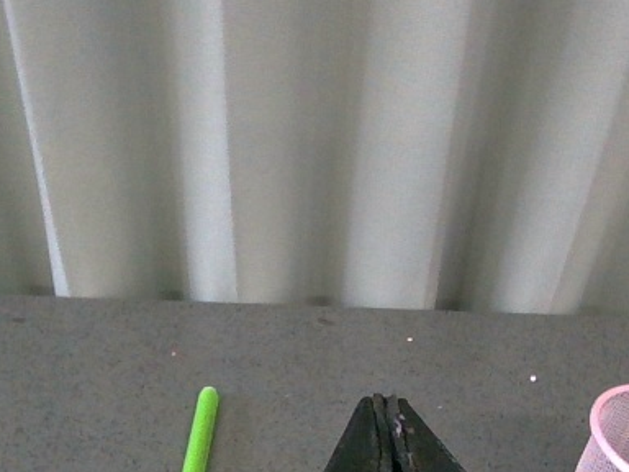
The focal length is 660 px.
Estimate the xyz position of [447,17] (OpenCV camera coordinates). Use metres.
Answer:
(0.098, -0.160, 0.493)

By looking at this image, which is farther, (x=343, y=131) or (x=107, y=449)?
(x=343, y=131)

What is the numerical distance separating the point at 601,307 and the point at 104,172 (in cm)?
50.9

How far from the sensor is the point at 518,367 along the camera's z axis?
0.563 meters

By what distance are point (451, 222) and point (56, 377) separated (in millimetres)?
367

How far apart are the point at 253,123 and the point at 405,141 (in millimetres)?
126

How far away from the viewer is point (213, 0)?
484 mm

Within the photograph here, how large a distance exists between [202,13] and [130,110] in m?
0.114

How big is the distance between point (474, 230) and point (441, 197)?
3.25 inches

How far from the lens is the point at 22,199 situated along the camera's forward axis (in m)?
0.612

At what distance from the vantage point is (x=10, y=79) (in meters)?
0.542

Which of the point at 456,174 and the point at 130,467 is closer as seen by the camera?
the point at 130,467

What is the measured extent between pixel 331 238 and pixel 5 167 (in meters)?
0.306

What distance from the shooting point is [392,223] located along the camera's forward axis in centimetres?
58.8

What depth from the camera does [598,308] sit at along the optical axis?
672 mm

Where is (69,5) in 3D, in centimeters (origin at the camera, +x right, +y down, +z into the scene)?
(-18.4, -17.2, 50.1)

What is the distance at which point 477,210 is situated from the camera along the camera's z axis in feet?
2.050

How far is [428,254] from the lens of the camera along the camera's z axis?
1.982 ft

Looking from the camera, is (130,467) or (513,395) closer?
(130,467)

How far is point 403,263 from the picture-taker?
0.607 meters

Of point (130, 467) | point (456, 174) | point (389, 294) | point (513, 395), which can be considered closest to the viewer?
point (130, 467)

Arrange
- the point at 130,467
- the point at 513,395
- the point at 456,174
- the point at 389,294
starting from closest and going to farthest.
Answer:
the point at 130,467, the point at 513,395, the point at 456,174, the point at 389,294

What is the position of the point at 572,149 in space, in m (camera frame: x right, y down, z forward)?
(0.214, -0.071, 0.547)
